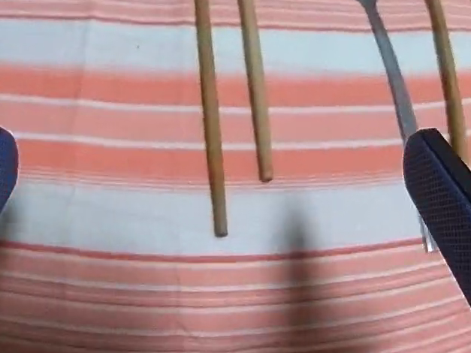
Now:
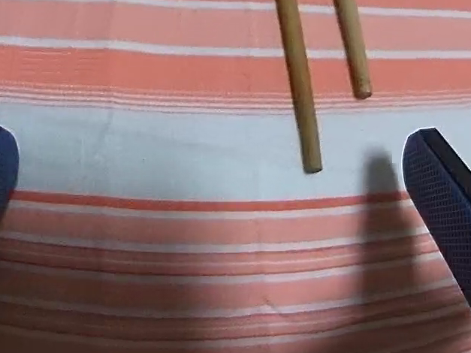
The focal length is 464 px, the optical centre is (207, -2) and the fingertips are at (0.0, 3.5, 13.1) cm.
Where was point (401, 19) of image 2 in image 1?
[308, 116]
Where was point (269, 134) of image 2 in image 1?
[190, 207]
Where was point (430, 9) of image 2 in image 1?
[336, 105]
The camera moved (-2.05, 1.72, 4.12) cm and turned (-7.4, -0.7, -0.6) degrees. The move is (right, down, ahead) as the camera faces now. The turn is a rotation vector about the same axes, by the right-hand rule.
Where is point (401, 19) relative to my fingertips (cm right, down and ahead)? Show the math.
Match in image 1: (308, 116)
Lens distortion: too large to triangulate
Estimated depth ≈ 14.0 cm
Right of the camera ≈ 6.2 cm
Down from the camera ≈ 0.7 cm
From the fingertips = (right, down, depth) − fingertips = (6.2, 0.7, 14.0) − (0.0, 3.5, 13.1) = (6.2, -2.8, 0.9) cm
Between the fingers? no
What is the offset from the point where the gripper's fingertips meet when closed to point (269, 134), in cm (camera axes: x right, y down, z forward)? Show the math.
Match in image 1: (190, 207)
Lens distortion: significant, but it mostly cancels in the depth
Corrected for the turn = (190, 207) rotated by (7.4, 0.7, 0.6) degrees = (195, 138)
Disparity in x = 195 − 269 = -74 px
Pixels from centre = 195 − 207 = -12 px
Depth = (focal length × move right − pixels from centre × move ahead) / disparity = (464 × (-2.05) − (-12) × 4.12) / (-74) = (-951.2 − (-49.44)) / (-74) = -901.76 / (-74) = 12.2 cm
Right of the camera = (x − centre x) × depth / focal length = (269 − 207) × 12.2 / 464 = 1.6 cm
Down from the camera = (y − centre y) × depth / focal length = (134 − (-2)) × 12.2 / 464 = 3.6 cm
From the fingertips = (right, down, depth) − fingertips = (1.6, 3.6, 12.2) − (0.0, 3.5, 13.1) = (1.6, 0.1, -0.9) cm
Between the fingers? yes
